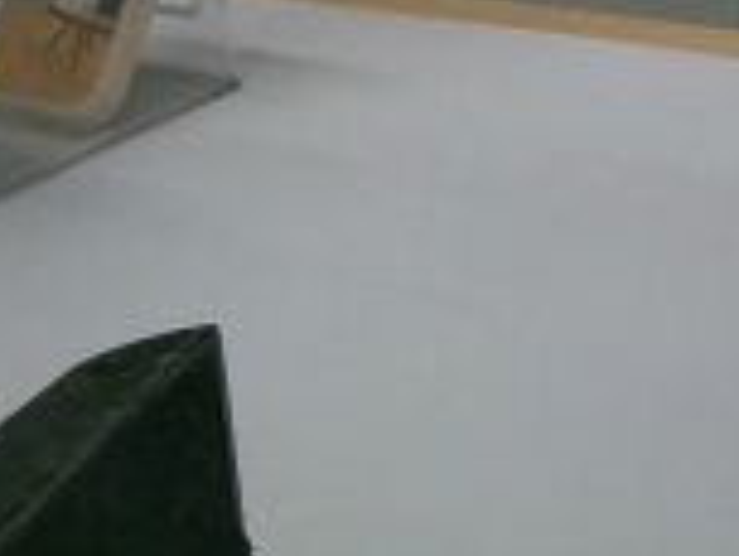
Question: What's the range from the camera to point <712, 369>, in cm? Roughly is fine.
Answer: 26cm

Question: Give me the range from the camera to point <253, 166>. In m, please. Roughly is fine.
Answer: 0.41m

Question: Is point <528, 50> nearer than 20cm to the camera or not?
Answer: no

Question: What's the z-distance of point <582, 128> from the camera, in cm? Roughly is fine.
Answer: 40cm

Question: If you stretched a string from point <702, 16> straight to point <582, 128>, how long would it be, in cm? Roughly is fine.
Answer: 125cm

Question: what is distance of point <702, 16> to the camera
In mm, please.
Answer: 1531mm

